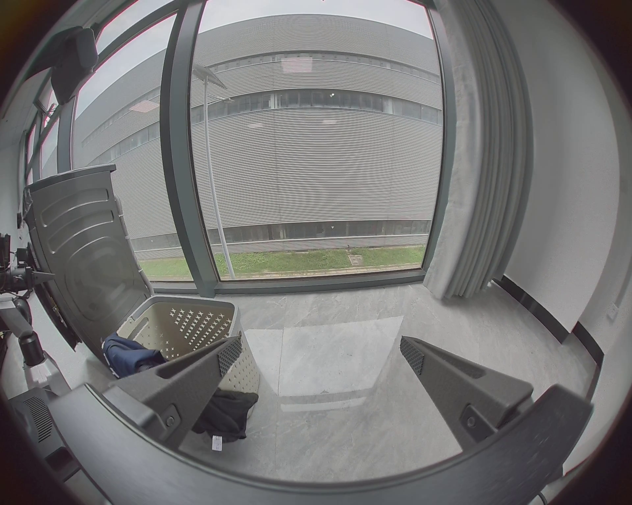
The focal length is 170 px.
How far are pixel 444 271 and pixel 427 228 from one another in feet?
1.101

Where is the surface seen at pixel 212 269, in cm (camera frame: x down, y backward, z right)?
(11.0, -98.3, -65.6)

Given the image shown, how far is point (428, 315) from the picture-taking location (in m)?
0.800

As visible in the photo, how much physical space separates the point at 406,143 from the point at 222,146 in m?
0.977

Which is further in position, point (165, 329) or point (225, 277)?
point (225, 277)

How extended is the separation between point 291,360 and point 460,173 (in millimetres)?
1147

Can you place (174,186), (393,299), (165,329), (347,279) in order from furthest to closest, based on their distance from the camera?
(347,279), (393,299), (174,186), (165,329)

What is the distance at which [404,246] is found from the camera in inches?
41.85

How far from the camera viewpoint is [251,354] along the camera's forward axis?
0.506 m

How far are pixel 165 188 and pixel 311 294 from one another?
3.500 feet

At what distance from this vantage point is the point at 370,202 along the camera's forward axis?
91.9cm

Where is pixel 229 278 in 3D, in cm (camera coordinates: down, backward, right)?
(17.7, -105.8, -57.9)

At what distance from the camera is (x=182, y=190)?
68.3cm

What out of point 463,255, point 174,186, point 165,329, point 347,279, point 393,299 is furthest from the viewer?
point 347,279

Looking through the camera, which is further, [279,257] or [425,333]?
[279,257]

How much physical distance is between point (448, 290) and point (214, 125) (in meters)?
1.563

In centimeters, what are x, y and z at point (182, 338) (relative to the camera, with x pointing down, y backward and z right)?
(33.5, -51.7, -51.9)

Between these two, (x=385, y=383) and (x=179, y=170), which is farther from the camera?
(x=179, y=170)

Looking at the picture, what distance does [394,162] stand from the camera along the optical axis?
0.828 m

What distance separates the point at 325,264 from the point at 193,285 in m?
0.910

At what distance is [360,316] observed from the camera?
0.843 m

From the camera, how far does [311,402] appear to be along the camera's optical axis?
1.545ft

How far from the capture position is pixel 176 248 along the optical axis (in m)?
0.909
